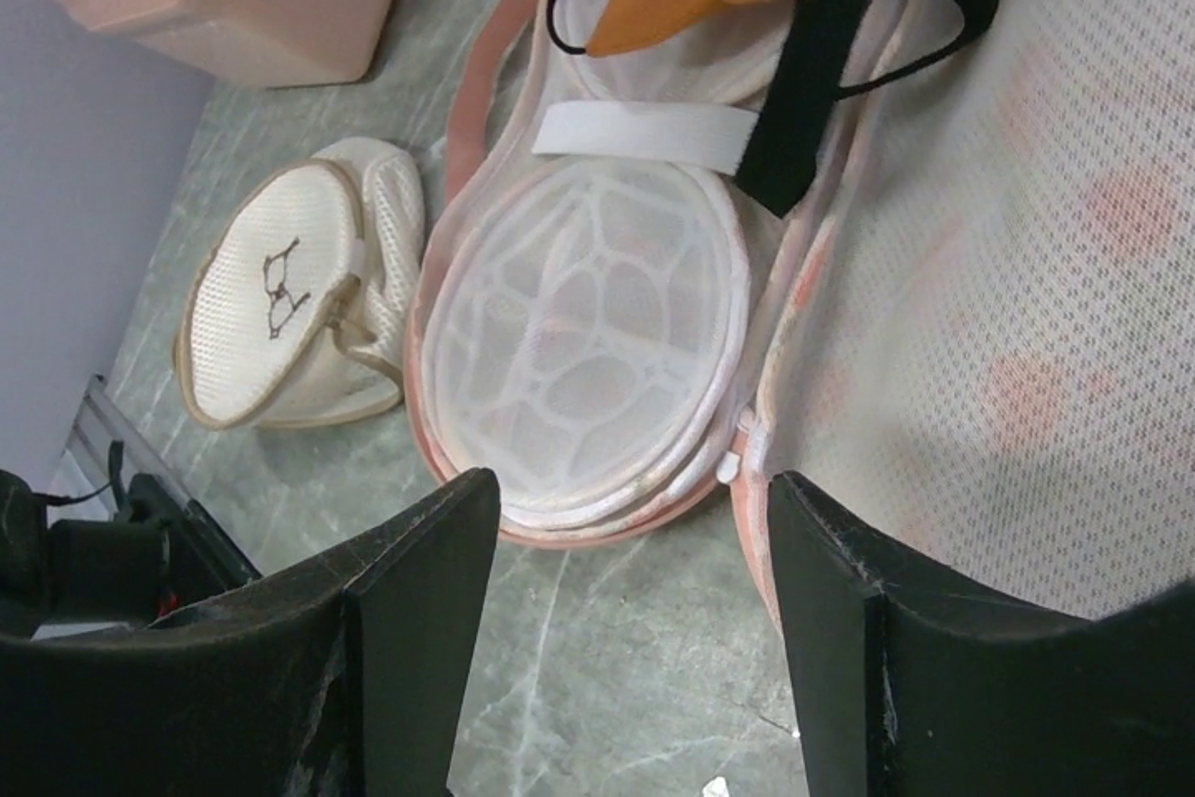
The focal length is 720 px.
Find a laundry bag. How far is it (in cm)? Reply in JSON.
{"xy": [287, 344], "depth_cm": 37.2}
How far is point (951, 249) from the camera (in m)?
0.18
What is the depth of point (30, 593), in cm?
38.7
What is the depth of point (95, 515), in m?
0.53
